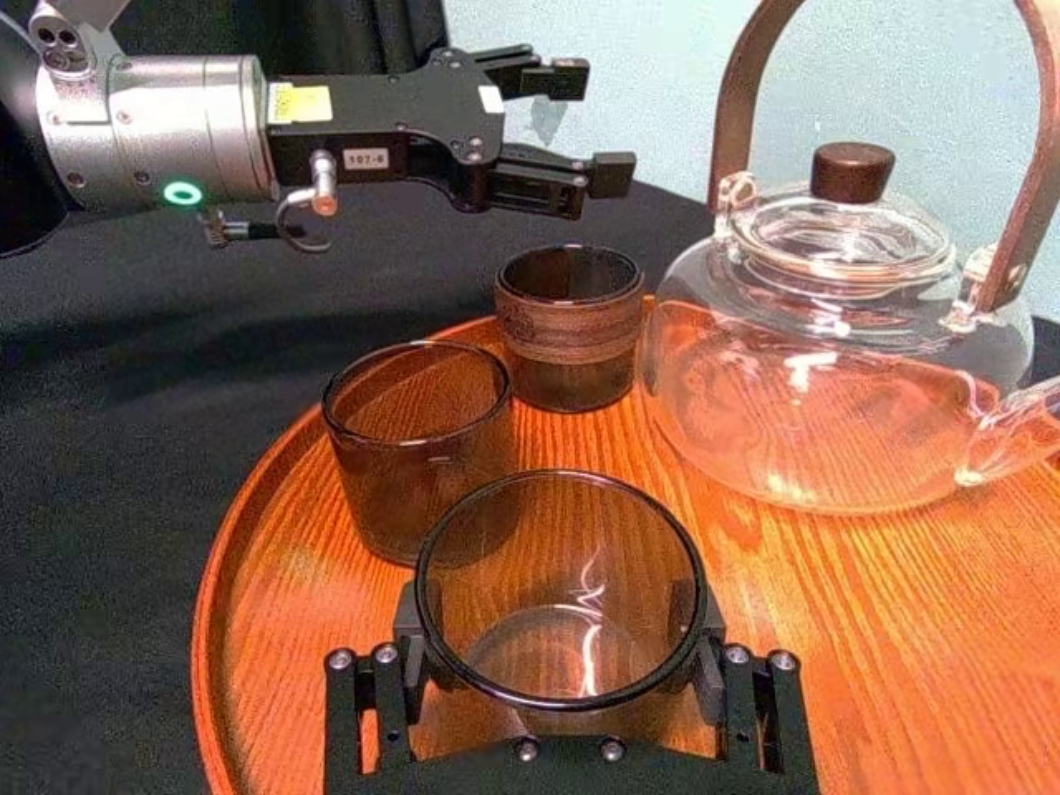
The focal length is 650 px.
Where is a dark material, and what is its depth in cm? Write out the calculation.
Location: (852, 173)
Opposite edges: (814, 167), (887, 177)
Size in pixels = sqrt((887 - 814)^2 + (177 - 167)^2) = 74 px
True size ≈ 2.5 cm
Distance = focal length * true size / size in pixels = 650 * 2.5 / 74 = 22.0 cm
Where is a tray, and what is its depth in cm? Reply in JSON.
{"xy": [918, 616], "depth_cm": 21.2}
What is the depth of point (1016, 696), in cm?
18.7
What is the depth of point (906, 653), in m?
0.201
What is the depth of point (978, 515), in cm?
24.5
